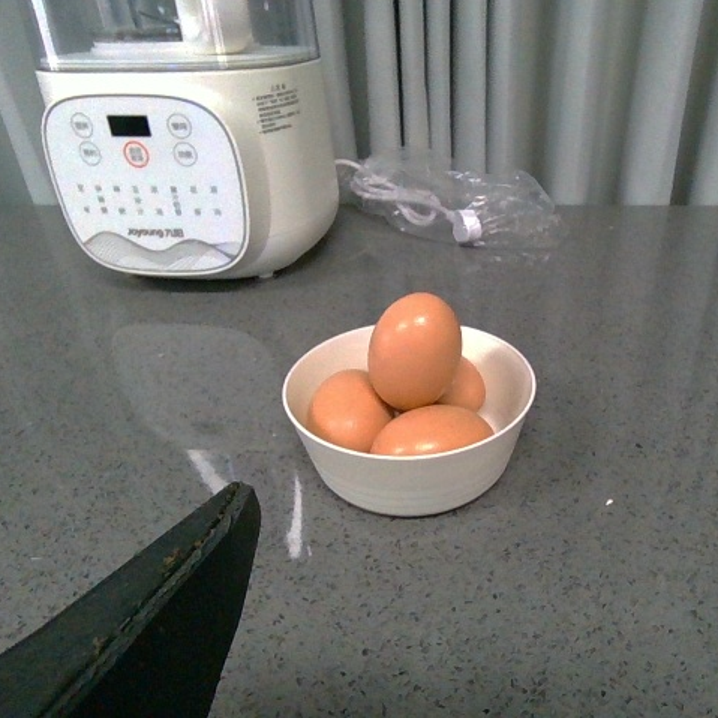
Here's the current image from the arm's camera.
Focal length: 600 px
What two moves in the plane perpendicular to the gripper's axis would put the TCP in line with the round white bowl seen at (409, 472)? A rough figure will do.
Left 2cm and down 8cm
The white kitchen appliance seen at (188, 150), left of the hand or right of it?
Left
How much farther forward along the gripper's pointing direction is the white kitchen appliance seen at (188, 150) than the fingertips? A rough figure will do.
About 35cm
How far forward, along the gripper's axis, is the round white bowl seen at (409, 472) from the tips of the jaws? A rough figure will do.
About 11cm
